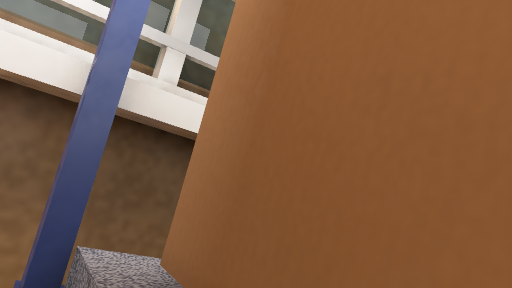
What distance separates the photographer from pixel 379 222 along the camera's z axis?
0.171 metres

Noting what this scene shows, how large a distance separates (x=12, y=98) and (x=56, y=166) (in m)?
0.109

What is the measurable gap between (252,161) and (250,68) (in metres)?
0.083

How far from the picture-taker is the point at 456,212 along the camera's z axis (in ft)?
0.474

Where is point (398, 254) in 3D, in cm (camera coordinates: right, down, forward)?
(5.6, 4.4, 15.9)

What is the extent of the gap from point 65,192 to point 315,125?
11.99 inches

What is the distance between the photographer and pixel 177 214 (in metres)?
0.353

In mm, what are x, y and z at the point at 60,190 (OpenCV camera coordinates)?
(-201, 48, 414)

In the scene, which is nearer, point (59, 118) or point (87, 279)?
point (87, 279)

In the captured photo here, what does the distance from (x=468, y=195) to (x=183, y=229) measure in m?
0.240

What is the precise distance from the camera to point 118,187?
0.625 metres

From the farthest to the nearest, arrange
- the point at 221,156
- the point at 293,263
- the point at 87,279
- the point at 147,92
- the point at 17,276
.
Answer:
the point at 17,276, the point at 147,92, the point at 87,279, the point at 221,156, the point at 293,263

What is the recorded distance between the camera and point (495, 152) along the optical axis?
139 millimetres

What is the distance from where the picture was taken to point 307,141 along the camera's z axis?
0.750 ft

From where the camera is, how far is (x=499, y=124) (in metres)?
0.141

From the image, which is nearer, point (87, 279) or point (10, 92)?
point (87, 279)

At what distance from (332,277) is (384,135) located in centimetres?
6.9

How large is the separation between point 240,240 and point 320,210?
74 mm

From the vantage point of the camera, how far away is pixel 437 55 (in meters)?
0.171

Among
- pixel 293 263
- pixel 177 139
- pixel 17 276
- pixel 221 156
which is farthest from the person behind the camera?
pixel 177 139

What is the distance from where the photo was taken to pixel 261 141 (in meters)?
0.271

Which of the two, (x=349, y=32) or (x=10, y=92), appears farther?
(x=10, y=92)

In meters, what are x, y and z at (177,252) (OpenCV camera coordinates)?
(-0.065, 0.089, 0.331)
